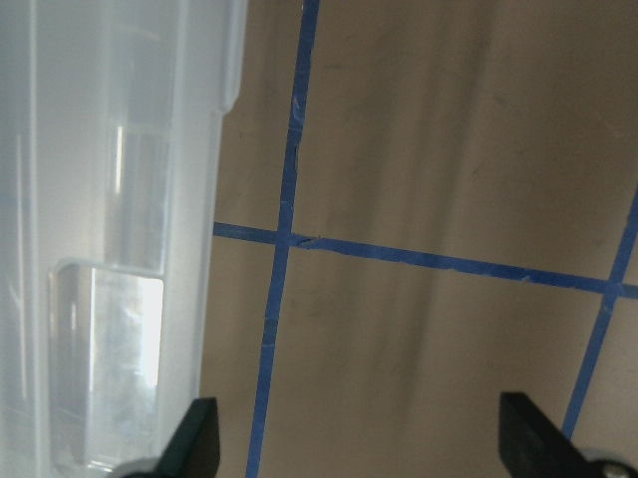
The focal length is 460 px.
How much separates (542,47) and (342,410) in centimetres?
29.3

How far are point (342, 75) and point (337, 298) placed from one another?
0.156 m

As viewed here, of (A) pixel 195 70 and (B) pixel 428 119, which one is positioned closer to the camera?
(A) pixel 195 70

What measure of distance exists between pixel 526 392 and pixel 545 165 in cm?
17.1

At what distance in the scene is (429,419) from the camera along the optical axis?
36.1 centimetres

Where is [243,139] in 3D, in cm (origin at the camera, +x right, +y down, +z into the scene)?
(-5.3, -6.8, 31.7)

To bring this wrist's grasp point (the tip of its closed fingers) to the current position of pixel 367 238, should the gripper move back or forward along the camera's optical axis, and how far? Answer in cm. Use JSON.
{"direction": "forward", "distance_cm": 16.9}

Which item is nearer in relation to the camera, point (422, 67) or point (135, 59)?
point (135, 59)

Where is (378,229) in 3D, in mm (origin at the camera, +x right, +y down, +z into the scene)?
(40, -7, 327)

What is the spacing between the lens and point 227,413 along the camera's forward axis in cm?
36.8

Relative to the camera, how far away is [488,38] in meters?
0.294

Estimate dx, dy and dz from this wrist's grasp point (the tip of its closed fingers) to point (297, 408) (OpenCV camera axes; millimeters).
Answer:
(-30, 76, 204)

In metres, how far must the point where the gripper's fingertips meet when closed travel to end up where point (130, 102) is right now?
0.151

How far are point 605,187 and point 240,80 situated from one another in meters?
0.256

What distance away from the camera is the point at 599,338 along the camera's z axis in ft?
1.112

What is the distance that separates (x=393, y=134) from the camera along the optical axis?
1.022ft

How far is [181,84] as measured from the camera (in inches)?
7.42

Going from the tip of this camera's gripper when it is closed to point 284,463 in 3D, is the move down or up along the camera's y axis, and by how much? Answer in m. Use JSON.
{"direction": "down", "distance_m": 0.125}

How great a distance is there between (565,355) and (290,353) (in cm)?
20.5

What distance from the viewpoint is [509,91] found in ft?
0.989

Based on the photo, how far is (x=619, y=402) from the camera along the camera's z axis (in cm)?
35.0

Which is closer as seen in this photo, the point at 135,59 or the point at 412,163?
the point at 135,59

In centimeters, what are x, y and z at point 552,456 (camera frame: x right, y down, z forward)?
(5.5, 5.2, 11.1)

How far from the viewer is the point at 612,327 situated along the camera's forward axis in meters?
0.336

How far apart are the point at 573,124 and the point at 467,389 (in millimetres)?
204
